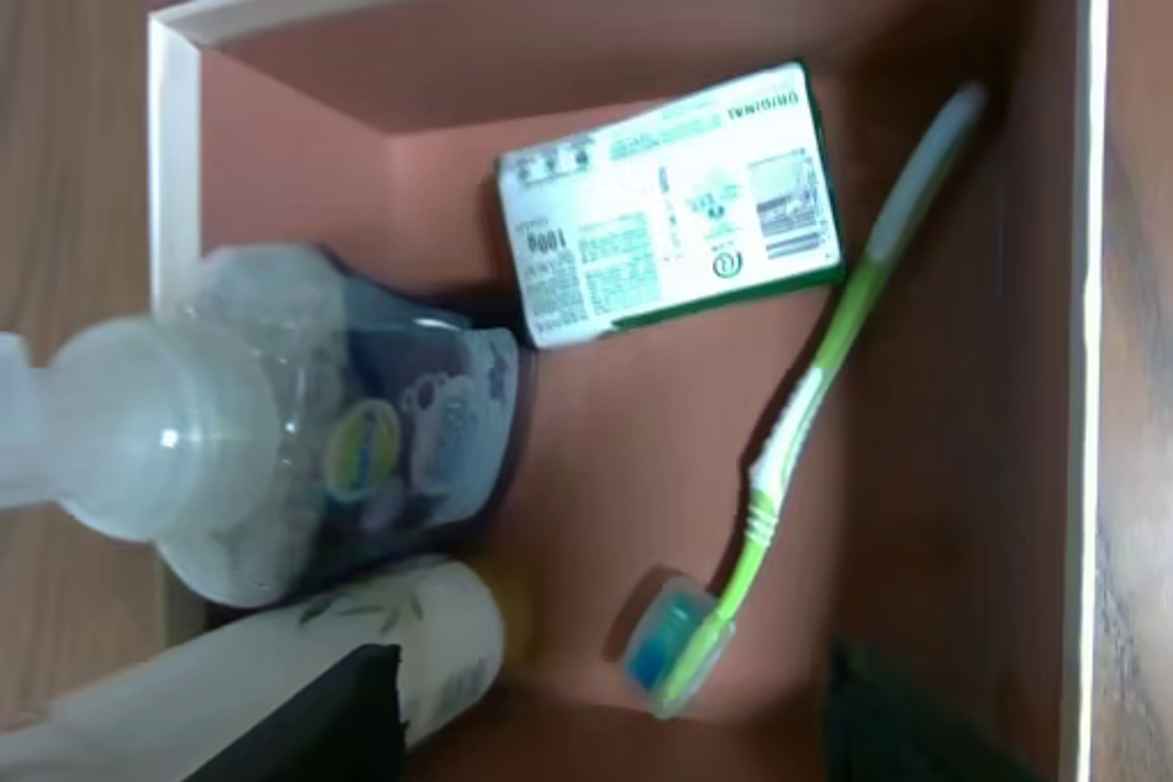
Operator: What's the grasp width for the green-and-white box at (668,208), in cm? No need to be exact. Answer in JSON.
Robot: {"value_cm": 5}
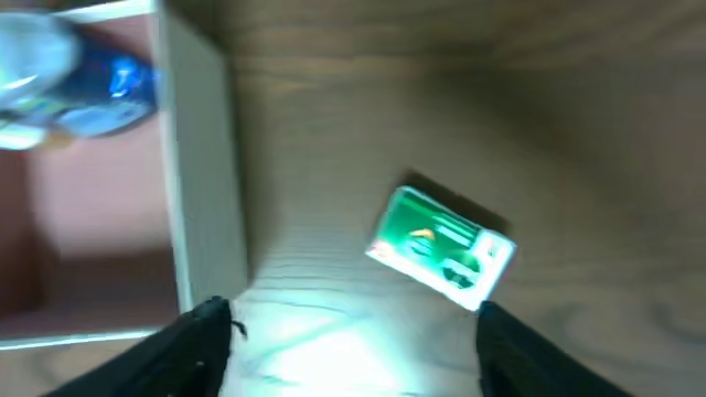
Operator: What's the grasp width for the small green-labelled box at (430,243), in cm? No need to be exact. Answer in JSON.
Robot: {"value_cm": 5}
